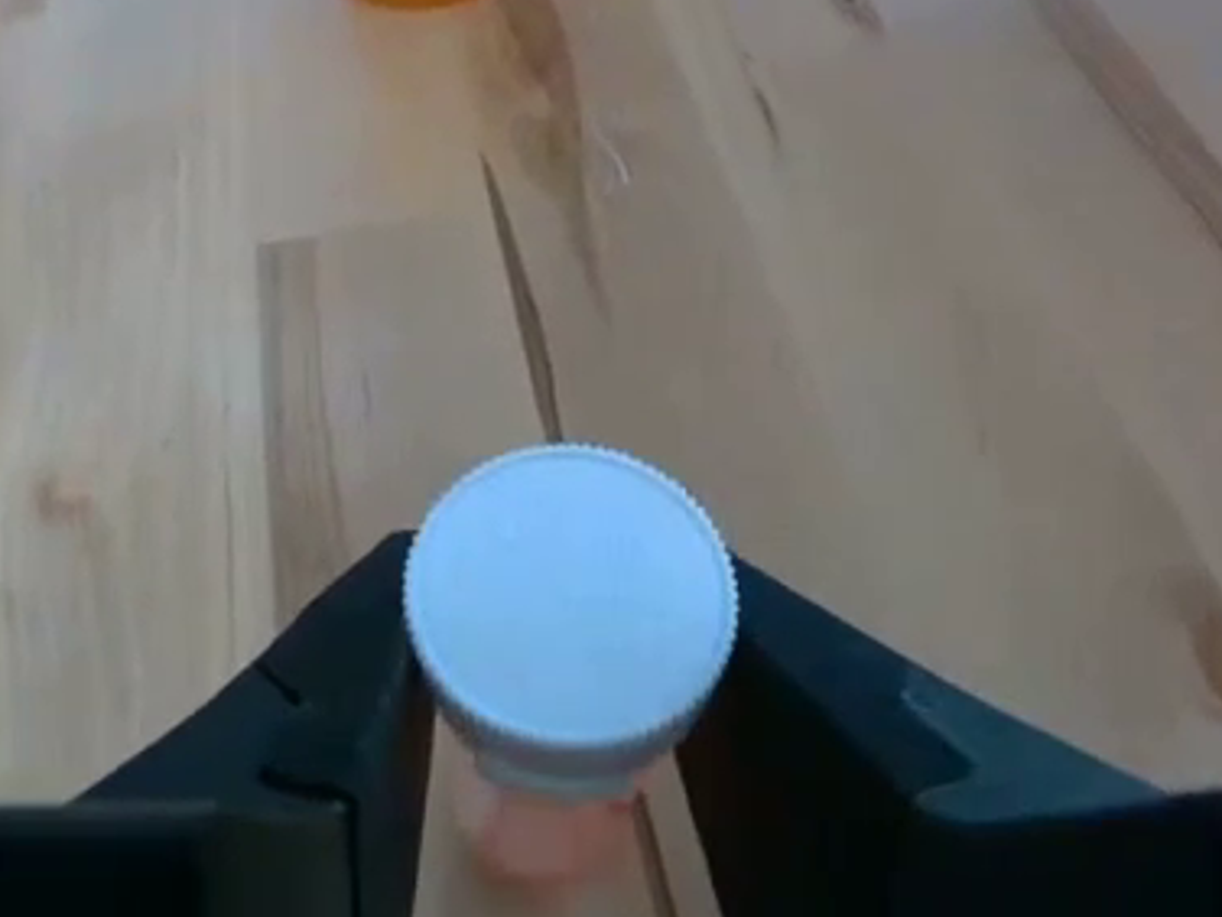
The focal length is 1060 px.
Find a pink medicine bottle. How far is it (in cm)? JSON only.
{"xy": [567, 564], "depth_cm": 8.1}
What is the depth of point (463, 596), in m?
0.08
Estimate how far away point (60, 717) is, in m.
0.14
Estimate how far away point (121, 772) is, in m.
0.06
